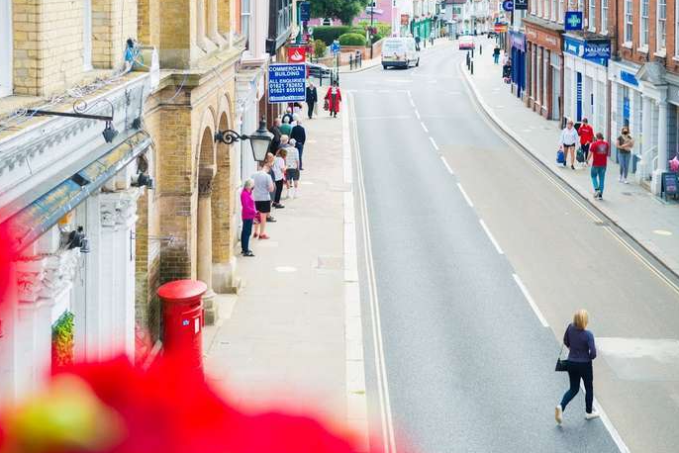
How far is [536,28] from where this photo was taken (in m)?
53.0

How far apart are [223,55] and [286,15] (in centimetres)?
2776

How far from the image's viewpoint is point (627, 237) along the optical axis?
25742 mm

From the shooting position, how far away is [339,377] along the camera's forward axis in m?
15.3

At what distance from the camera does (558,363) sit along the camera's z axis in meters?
13.4

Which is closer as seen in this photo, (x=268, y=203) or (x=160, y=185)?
(x=160, y=185)

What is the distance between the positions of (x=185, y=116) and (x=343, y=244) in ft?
32.3

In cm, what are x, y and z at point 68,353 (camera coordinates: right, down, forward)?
(-258, 121, 1016)

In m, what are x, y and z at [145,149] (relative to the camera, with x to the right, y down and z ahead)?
(-2.30, -0.91, 12.60)

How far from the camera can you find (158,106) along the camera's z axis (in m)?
15.2

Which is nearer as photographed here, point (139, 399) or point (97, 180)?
point (139, 399)

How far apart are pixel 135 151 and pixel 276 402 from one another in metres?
11.1

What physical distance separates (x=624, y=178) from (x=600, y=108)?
7.29 metres

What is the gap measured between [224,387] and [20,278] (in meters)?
7.93

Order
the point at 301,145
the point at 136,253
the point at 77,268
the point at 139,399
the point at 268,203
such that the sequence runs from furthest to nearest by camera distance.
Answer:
the point at 301,145, the point at 268,203, the point at 136,253, the point at 77,268, the point at 139,399

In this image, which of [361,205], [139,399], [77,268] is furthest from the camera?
[361,205]

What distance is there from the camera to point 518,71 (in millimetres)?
60397

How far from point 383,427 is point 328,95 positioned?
124 feet

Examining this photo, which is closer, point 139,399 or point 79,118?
point 139,399

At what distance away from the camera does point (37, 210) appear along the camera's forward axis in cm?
803

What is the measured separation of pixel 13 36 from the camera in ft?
29.6

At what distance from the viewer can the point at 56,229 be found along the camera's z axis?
9338mm

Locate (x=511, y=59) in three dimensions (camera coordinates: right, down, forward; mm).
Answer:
(10553, -10249, 65626)
